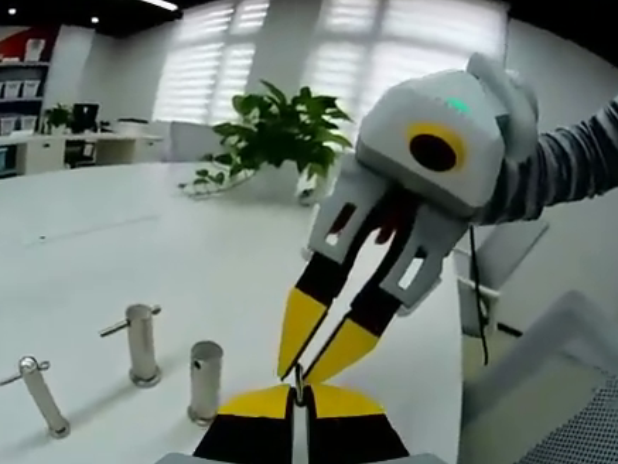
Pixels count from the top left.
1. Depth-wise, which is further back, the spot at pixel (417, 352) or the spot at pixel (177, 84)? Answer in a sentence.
From the camera's viewpoint, the farther of the spot at pixel (417, 352) and the spot at pixel (177, 84) is the spot at pixel (177, 84).
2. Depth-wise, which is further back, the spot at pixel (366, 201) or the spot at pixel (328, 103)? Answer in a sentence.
From the camera's viewpoint, the farther of the spot at pixel (366, 201) and the spot at pixel (328, 103) is the spot at pixel (328, 103).
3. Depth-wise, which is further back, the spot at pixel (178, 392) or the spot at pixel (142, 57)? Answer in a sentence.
From the camera's viewpoint, the farther of the spot at pixel (178, 392) and the spot at pixel (142, 57) is the spot at pixel (142, 57).
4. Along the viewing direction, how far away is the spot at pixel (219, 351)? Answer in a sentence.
The camera is separated from the spot at pixel (219, 351) by 16.4 cm.
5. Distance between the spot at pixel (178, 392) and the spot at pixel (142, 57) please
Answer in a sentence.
The direct distance between the spot at pixel (178, 392) and the spot at pixel (142, 57) works out to 521.3 cm.
